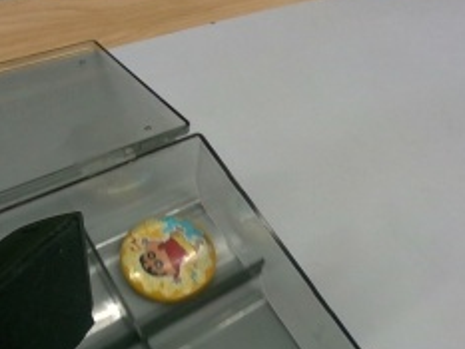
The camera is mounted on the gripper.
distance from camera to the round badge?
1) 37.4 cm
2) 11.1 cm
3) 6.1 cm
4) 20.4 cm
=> 4) 20.4 cm
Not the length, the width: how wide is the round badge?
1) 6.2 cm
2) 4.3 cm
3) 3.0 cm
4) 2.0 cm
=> 2) 4.3 cm
